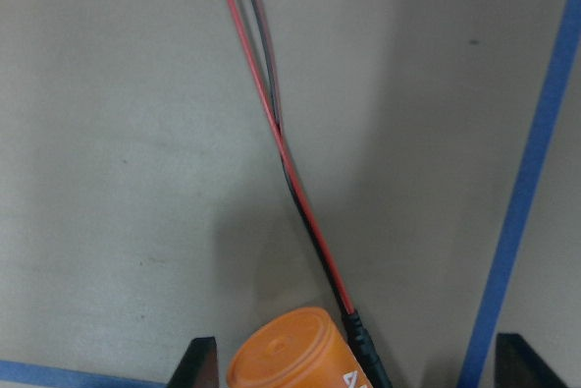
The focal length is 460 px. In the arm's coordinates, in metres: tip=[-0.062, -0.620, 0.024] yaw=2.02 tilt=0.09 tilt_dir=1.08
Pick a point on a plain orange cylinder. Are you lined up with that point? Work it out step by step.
Plain orange cylinder: pixel (295, 369)
Going straight down, the gripper lands at: (341, 300)
Error right in the picture ~ -0.020 m
Error up in the picture ~ -0.007 m
Picture right, in the arm's axes = (cos(yaw), sin(yaw)) = (cos(2.02), sin(2.02)) = (-0.434, 0.901)
Picture up, in the arm's axes = (-sin(yaw), cos(yaw)) = (-0.901, -0.434)
Move = error right * picture right + error up * picture up = -0.020 * (-0.434, 0.901) + (-0.007) * (-0.901, -0.434) = (0.015, -0.015) m
New position = tip + move = (-0.062, -0.620) + (0.015, -0.015) = (-0.047, -0.635) m
Length of the move = sqrt(0.015**2 + (-0.015)**2) = 0.021 m
Lined up (within 0.02 m)? 0.021 >= 0.02, so no
